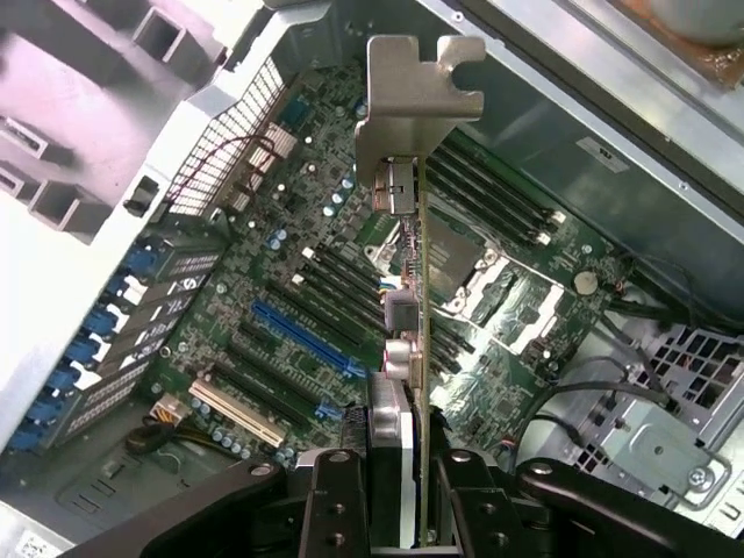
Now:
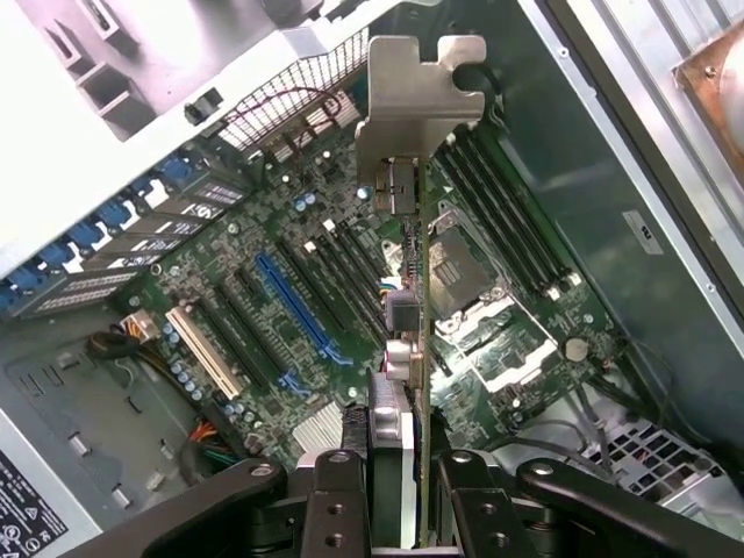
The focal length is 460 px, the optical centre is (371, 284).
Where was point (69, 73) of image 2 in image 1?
[19, 201]
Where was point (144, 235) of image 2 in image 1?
[141, 327]
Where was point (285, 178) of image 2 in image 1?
[251, 224]
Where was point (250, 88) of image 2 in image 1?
[181, 160]
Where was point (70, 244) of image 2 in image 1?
[72, 364]
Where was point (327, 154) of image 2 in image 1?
[281, 186]
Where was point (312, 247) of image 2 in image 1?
[299, 278]
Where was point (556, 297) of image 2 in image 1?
[547, 240]
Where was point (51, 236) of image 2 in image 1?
[51, 364]
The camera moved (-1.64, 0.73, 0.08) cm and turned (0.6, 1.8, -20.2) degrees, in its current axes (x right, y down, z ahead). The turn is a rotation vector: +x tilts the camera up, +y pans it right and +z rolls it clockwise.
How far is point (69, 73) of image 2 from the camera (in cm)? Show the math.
Match in image 1: (19, 201)
Lens distortion: small
Corrected for the turn = (19, 201) rotated by (-0.6, -1.8, 20.2) degrees = (48, 83)
Parallax in x = 48 - 69 = -21 px
Pixels from centre = 48 - 371 = -323 px
Depth = (focal length * move right - pixels from centre * move ahead) / parallax = (460 * (-1.64) - (-323) * 0.08) / (-21) = (-754.4 - (-25.84)) / (-21) = -728.56 / (-21) = 34.7 cm
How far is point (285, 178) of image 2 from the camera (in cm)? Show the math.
Match in image 1: (251, 224)
Lens distortion: small
Corrected for the turn = (251, 224) rotated by (-0.6, -1.8, 20.2) degrees = (264, 188)
Parallax in x = 264 - 285 = -21 px
Pixels from centre = 264 - 371 = -107 px
Depth = (focal length * move right - pixels from centre * move ahead) / parallax = (460 * (-1.64) - (-107) * 0.08) / (-21) = (-754.4 - (-8.56)) / (-21) = -745.84 / (-21) = 35.5 cm
